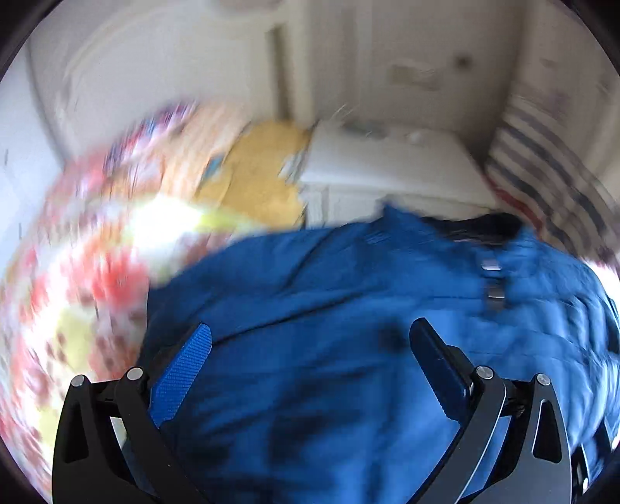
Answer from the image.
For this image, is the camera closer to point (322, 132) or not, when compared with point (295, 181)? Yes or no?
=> no
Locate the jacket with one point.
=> (348, 310)
